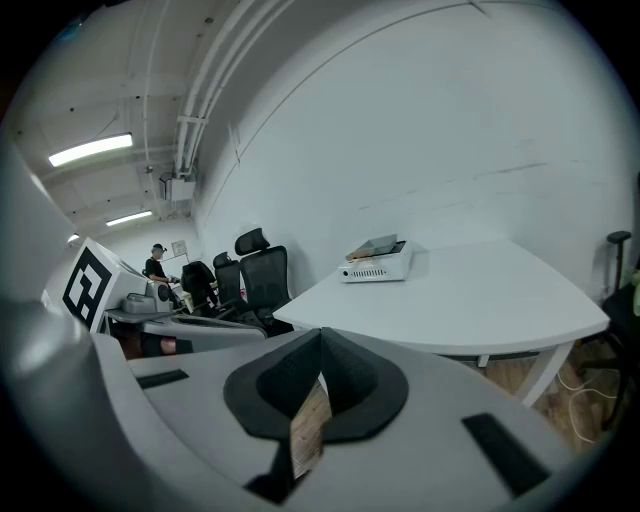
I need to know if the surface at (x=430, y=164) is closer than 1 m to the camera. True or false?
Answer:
true
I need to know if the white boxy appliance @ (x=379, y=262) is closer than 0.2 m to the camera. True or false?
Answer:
false
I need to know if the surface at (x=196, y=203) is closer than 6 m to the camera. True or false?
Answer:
true
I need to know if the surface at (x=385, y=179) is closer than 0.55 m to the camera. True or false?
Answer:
false
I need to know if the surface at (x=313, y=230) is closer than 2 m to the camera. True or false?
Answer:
true
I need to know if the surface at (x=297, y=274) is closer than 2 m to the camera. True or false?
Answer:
true
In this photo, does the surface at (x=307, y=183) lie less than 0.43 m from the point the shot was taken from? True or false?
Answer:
false
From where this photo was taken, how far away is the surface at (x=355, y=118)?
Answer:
0.683 m
